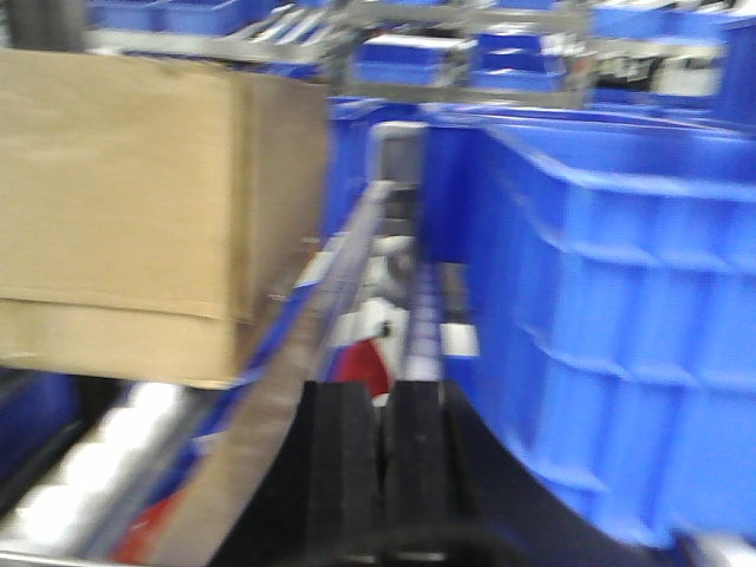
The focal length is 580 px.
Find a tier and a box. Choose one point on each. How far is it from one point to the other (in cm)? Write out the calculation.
Tier: pixel (614, 295), depth ≈ 24.7 cm
Box: pixel (141, 202), depth ≈ 32.7 cm
Difference in the image plane ≈ 23.6 cm
Depth difference = 32.7 - 24.7 = 8.0 cm
Total distance = √(difference in the image plane² + depth difference²) = √(23.6² + 8.0²) = 24.9 cm
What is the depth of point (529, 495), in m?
0.076
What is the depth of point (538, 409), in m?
0.271
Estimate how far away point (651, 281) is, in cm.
24.3
